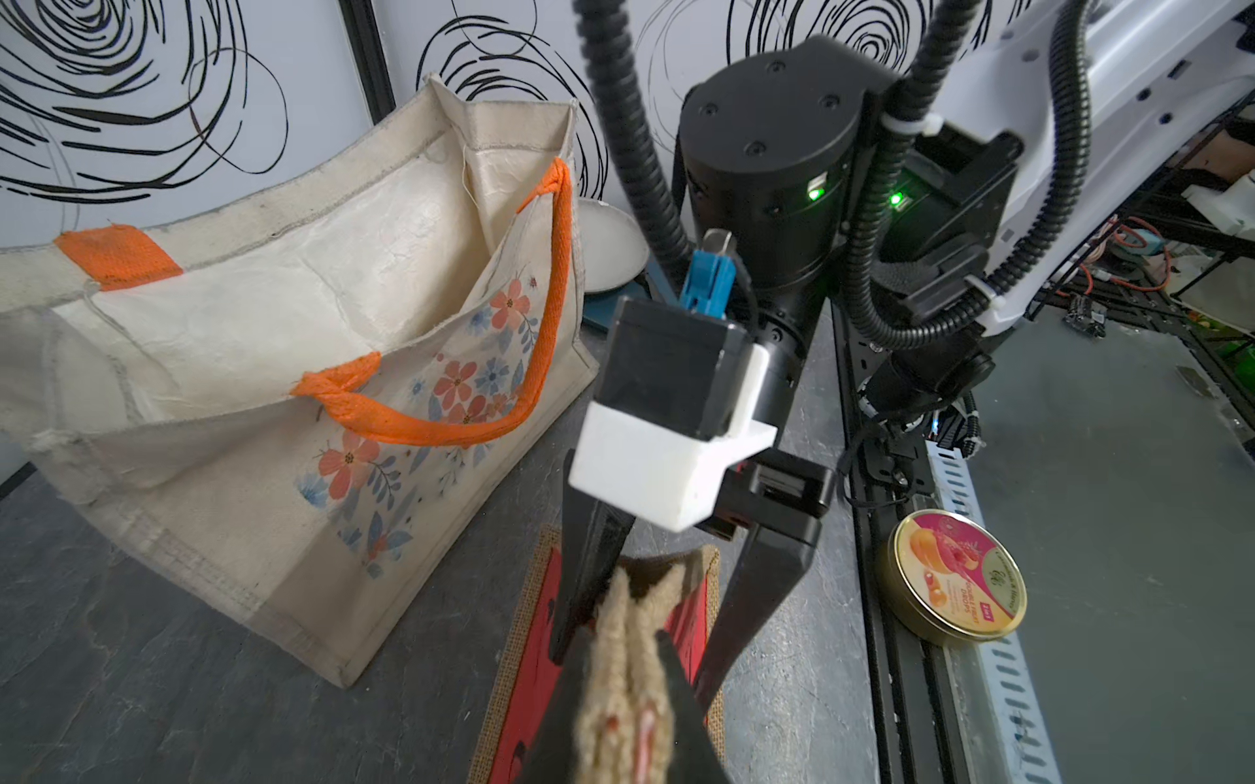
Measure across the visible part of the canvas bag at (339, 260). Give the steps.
Real size ~ 31.1 cm
Endpoints: (117, 543), (464, 103)
Size in pixels = sqrt((464 - 117)**2 + (543 - 103)**2) = 560 px
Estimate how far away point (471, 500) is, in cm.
38.6
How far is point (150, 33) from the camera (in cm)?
41.4
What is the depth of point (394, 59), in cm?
66.0
